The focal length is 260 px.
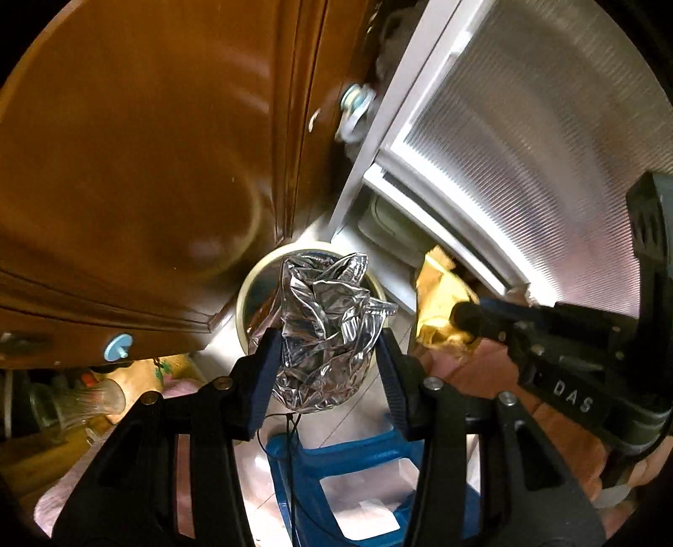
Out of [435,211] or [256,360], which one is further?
[435,211]

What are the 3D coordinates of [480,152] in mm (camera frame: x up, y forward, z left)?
(111, 212, -147)

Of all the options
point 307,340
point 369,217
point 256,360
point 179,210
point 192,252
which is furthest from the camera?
point 369,217

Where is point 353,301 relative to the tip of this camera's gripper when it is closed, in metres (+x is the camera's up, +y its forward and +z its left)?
(0.016, 0.000, -0.011)

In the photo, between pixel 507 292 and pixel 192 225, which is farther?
pixel 507 292

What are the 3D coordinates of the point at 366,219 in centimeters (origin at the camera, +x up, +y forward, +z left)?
(8.6, 48.7, -6.6)

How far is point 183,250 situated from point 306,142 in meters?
0.180

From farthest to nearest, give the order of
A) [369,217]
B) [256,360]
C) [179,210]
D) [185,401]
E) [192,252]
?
[369,217] > [192,252] > [179,210] > [256,360] > [185,401]

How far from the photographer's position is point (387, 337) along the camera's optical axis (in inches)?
4.48

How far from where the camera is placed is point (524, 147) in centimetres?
17.0

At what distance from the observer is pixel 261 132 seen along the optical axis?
0.193m

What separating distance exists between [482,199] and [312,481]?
56.2cm

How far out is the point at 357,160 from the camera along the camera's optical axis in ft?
1.022

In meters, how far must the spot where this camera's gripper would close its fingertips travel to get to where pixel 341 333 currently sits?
0.009

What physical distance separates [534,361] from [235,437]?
4.42 inches

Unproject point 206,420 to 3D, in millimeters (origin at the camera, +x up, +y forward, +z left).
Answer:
(-44, 57, 35)

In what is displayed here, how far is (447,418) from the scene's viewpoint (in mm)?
60

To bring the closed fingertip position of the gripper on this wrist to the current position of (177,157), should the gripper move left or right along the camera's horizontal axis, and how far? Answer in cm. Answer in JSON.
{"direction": "left", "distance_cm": 9.8}

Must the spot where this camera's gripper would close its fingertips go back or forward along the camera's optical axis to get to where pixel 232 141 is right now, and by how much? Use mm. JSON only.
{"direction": "forward", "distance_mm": 42}

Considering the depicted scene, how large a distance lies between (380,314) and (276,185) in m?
0.234

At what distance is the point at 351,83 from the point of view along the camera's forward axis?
0.236 metres

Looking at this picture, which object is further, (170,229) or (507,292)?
(507,292)

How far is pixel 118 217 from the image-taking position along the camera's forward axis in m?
0.119

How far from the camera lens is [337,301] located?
0.132m

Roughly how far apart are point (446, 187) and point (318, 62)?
0.193m

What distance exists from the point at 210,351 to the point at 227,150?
1.760ft

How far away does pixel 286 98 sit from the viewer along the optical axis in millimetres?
180
